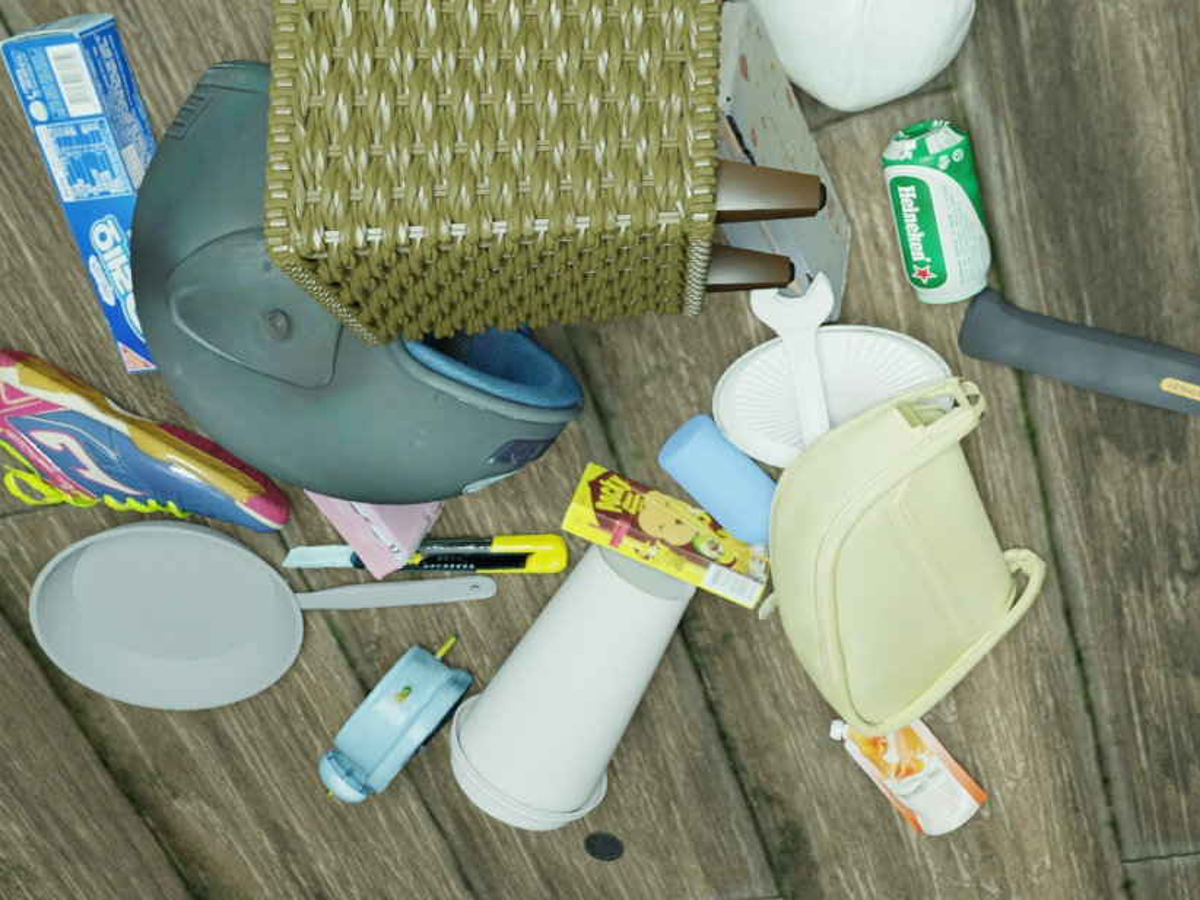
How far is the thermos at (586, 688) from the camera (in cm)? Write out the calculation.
Opposite edges: (619, 554), (500, 820)
Real size across the line of sight ≈ 22.0 cm
Apparent size = √((619 - 500)² + (820 - 554)²) = 291 px
Focal length ≈ 1340 px
Depth = focal length × real size / apparent size = 1340 × 22.0 / 291 = 101.3 cm
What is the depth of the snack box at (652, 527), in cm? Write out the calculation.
Opposite edges: (573, 494), (767, 577)
Real size across the line of sight ≈ 15.1 cm
Apparent size = √((767 - 573)² + (577 - 494)²) = 211 px
Depth = focal length × real size / apparent size = 1340 × 15.1 / 211 = 95.9 cm
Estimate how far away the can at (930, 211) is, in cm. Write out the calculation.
Opposite edges: (919, 123), (958, 302)
Real size across the line of sight ≈ 11.1 cm
Apparent size = √((958 - 919)² + (302 - 123)²) = 183 px
Depth = focal length × real size / apparent size = 1340 × 11.1 / 183 = 81.3 cm
